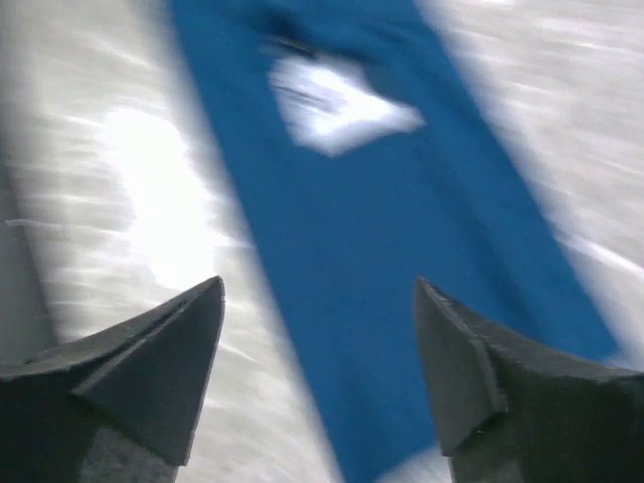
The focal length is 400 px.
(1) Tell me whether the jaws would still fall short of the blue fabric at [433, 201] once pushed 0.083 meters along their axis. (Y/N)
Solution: Y
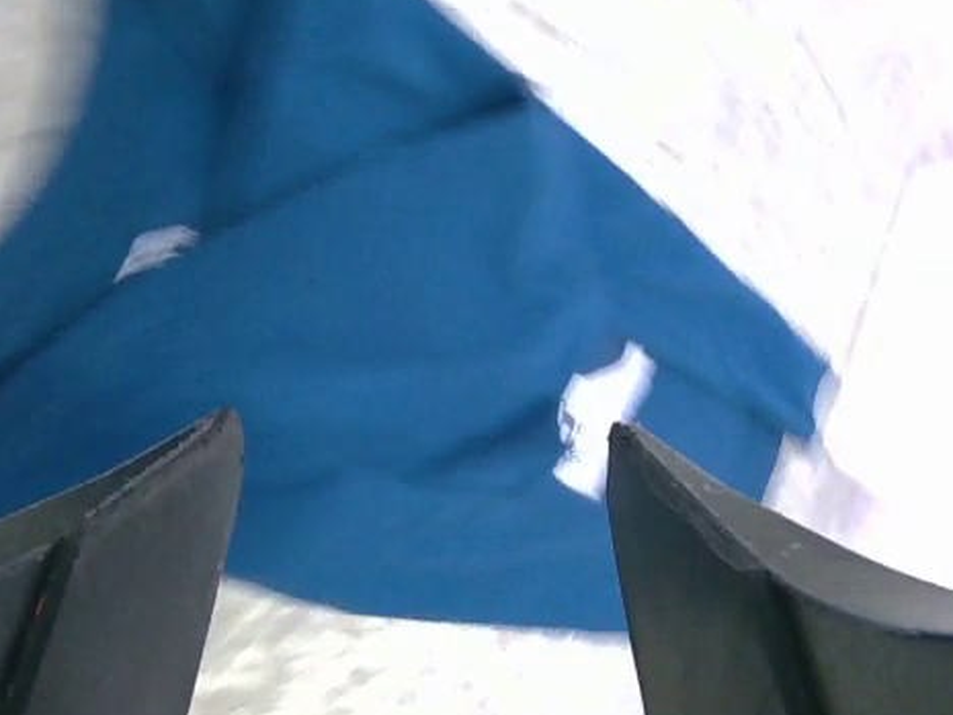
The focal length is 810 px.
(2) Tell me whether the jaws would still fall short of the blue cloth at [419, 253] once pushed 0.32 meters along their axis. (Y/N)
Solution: N
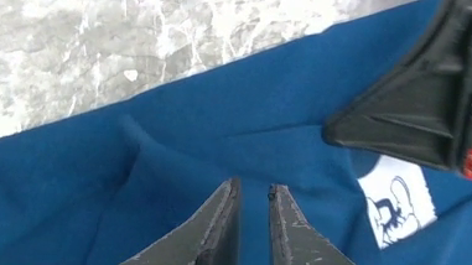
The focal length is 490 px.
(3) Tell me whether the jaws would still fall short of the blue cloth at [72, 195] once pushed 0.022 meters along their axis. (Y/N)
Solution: Y
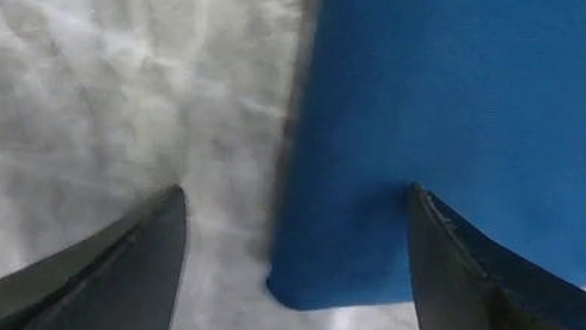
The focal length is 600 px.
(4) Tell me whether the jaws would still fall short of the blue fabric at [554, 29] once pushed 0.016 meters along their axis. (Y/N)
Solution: Y
